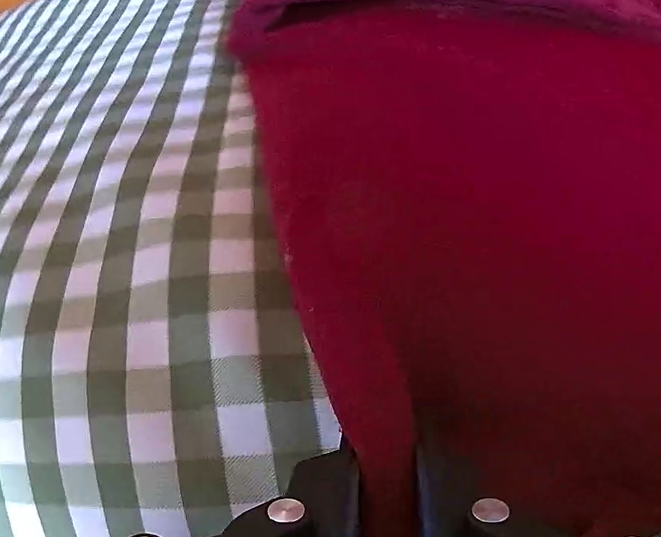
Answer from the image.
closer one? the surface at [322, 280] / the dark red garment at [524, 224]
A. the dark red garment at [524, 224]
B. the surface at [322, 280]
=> B.
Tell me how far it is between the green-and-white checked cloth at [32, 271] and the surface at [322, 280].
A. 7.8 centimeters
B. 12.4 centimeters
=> B.
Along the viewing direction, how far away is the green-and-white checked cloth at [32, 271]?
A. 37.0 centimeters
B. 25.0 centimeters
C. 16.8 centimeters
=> C.
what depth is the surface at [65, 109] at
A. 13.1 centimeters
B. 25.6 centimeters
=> B.
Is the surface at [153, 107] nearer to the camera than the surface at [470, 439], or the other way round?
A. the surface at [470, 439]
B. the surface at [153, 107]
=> A.
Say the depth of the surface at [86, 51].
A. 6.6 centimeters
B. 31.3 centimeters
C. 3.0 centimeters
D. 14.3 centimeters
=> B.
